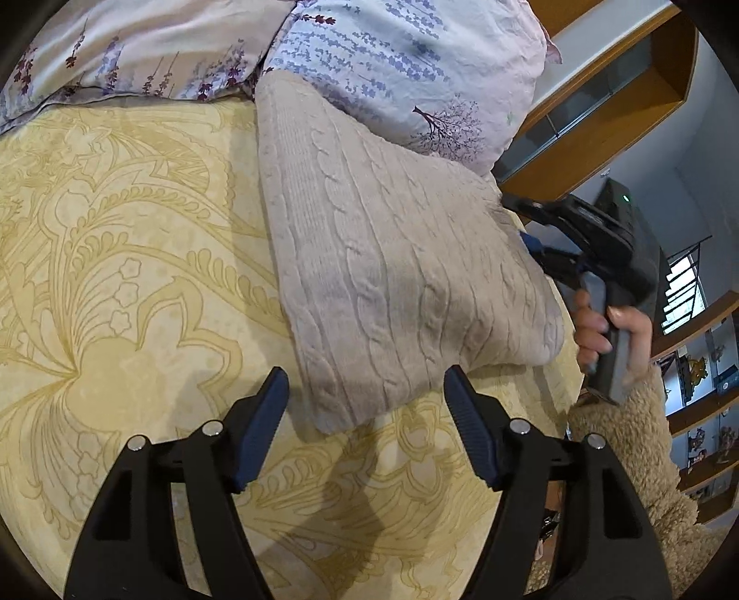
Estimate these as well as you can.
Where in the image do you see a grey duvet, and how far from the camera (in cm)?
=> no grey duvet in this image
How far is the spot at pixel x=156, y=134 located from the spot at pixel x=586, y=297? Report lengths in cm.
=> 37.1
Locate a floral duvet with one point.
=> x=415, y=70
